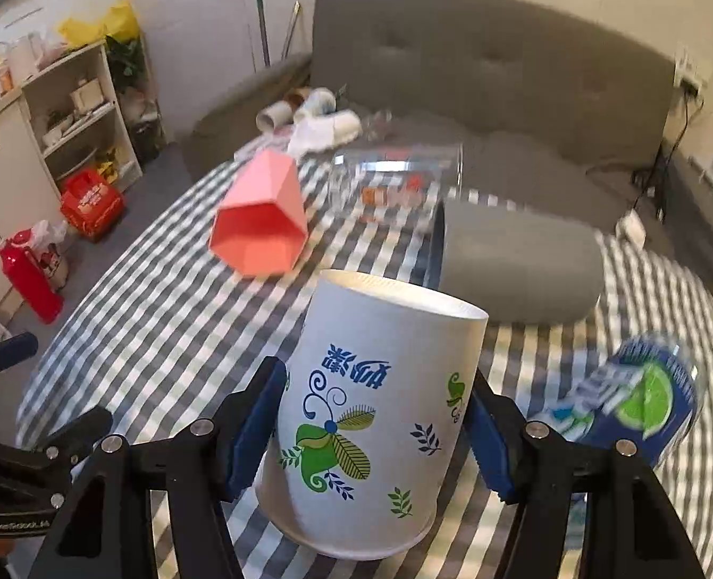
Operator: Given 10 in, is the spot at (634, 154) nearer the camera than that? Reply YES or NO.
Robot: NO
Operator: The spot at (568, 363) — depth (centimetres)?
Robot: 17.4 cm from the camera.
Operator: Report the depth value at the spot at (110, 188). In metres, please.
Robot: Close to 1.097 m.
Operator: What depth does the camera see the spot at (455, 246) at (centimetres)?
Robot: Around 15.4 cm.
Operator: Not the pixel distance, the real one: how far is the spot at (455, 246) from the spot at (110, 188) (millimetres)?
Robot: That's roughly 1534 mm.
